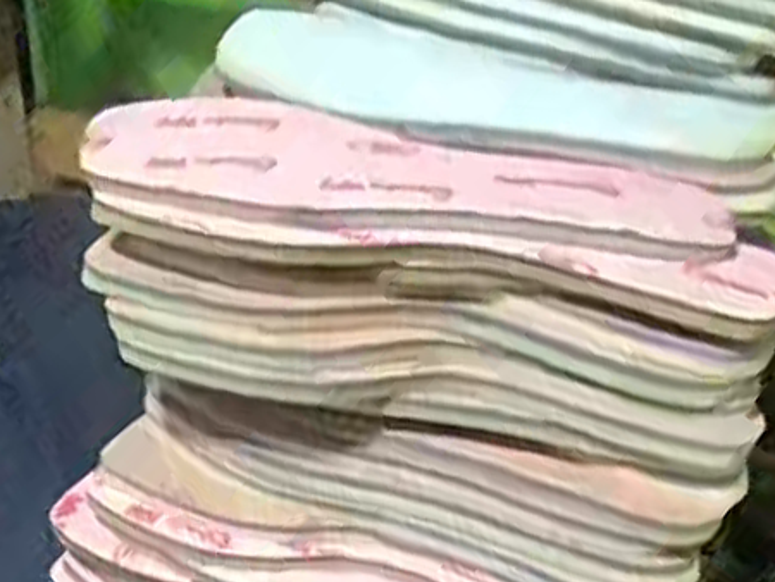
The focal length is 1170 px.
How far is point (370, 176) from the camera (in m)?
0.42
